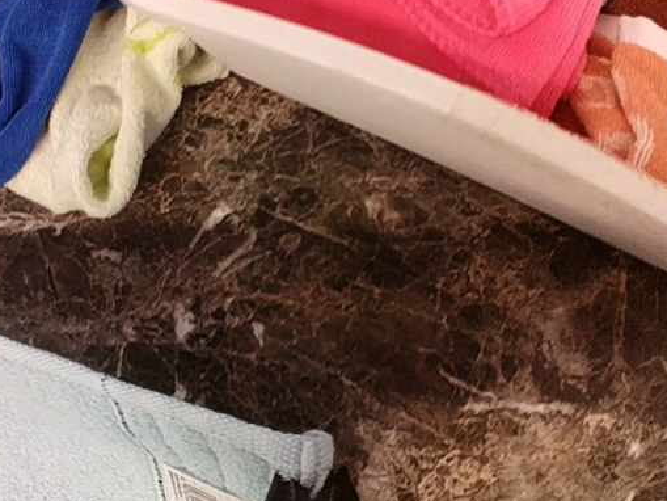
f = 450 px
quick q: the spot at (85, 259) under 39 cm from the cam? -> Yep
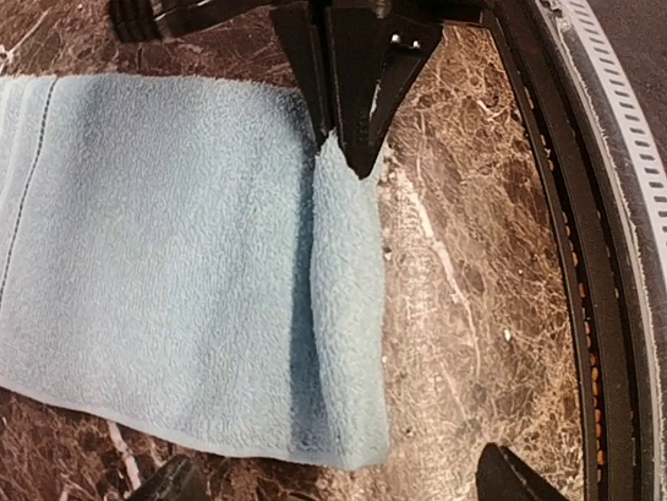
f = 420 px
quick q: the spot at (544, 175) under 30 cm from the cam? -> Yep
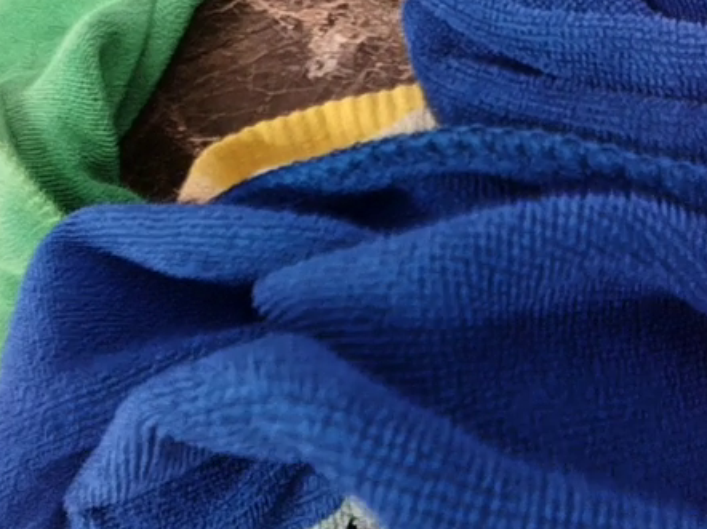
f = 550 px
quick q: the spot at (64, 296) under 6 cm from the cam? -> Nope
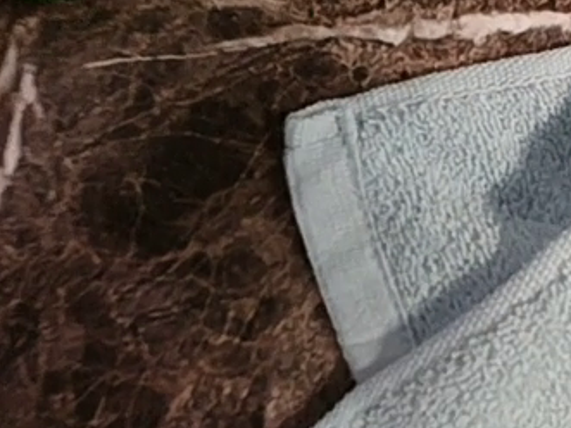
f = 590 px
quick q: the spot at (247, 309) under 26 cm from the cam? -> Yep
